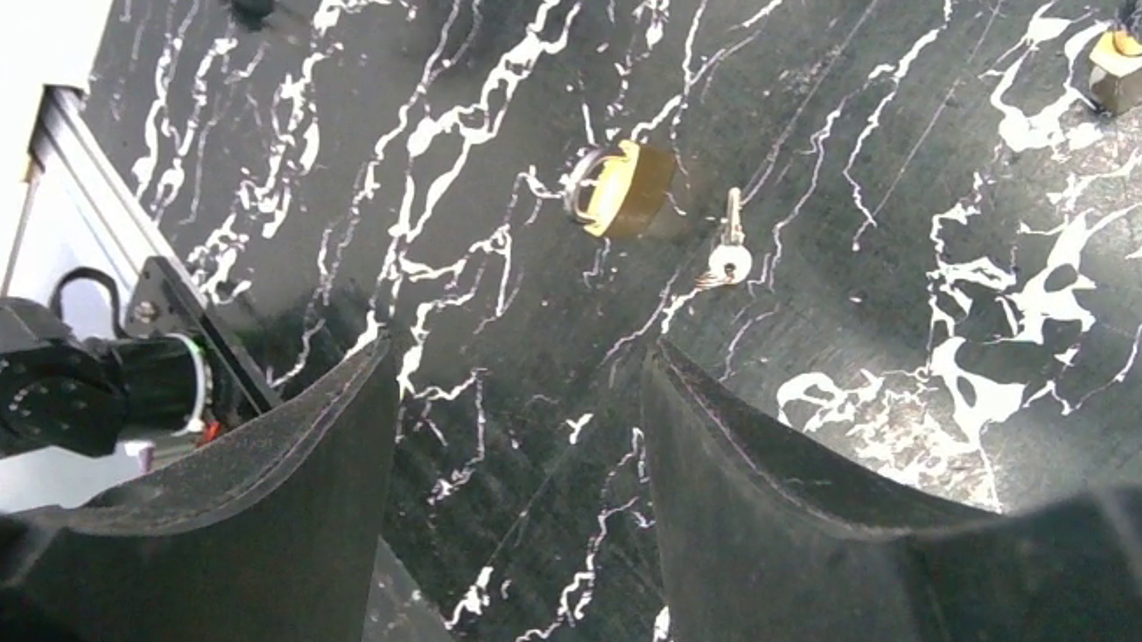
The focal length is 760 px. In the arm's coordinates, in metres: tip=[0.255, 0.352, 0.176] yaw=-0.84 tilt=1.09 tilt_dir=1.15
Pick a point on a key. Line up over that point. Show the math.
Key: pixel (730, 263)
Spot straight below the gripper: (769, 331)
Offset right in the image ≈ -0.012 m
Offset up in the image ≈ 0.024 m
Image right, in the arm's axes = (cos(yaw), sin(yaw)) = (cos(-0.84), sin(-0.84)) = (0.667, -0.745)
Image up, in the arm's axes = (-sin(yaw), cos(yaw)) = (0.745, 0.667)
Move = offset right × image right + offset up × image up = -0.012 × (0.667, -0.745) + 0.024 × (0.745, 0.667) = (0.010, 0.025) m
Goal = tip + move = (0.255, 0.352) + (0.010, 0.025) = (0.265, 0.377) m
Distance to move = √(0.010² + 0.025²) = 0.027 m
Already lined up (within 0.02 m)? 0.027 ≥ 0.02, so no
